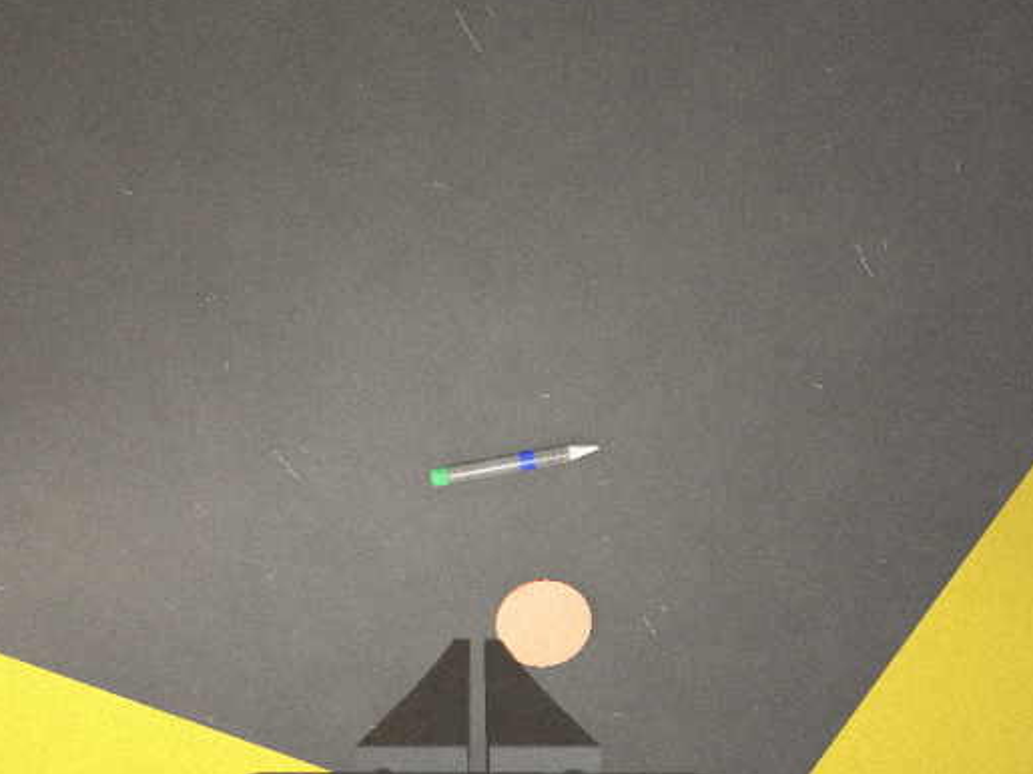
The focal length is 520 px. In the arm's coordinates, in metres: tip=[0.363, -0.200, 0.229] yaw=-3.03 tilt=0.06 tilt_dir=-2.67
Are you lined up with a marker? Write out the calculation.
Marker: pixel (508, 464)
Going straight down, the gripper lands at: (458, 446)
Error right in the image ≈ 0.040 m
Error up in the image ≈ -0.013 m
Image right, in the arm's axes = (cos(yaw), sin(yaw)) = (cos(-3.03), sin(-3.03)) = (-0.994, -0.111)
Image up, in the arm's axes = (-sin(yaw), cos(yaw)) = (0.111, -0.994)
Move = error right × image right + error up × image up = 0.040 × (-0.994, -0.111) + (-0.013) × (0.111, -0.994) = (-0.041, 0.008) m
Goal = tip + move = (0.363, -0.200) + (-0.041, 0.008) = (0.322, -0.192) m
Distance to move = √((-0.041)² + 0.008²) = 0.042 m
Lined up (within 0.02 m)? 0.042 ≥ 0.02, so no
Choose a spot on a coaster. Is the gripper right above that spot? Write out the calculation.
Coaster: pixel (544, 622)
Going straight down, the gripper lands at: (458, 446)
Error right in the image ≈ 0.075 m
Error up in the image ≈ -0.162 m
Image right, in the arm's axes = (cos(yaw), sin(yaw)) = (cos(-3.03), sin(-3.03)) = (-0.994, -0.111)
Image up, in the arm's axes = (-sin(yaw), cos(yaw)) = (0.111, -0.994)
Move = error right × image right + error up × image up = 0.075 × (-0.994, -0.111) + (-0.162) × (0.111, -0.994) = (-0.093, 0.153) m
Goal = tip + move = (0.363, -0.200) + (-0.093, 0.153) = (0.270, -0.047) m
Distance to move = √((-0.093)² + 0.153²) = 0.179 m
Lined up (within 0.02 m)? 0.179 ≥ 0.02, so no
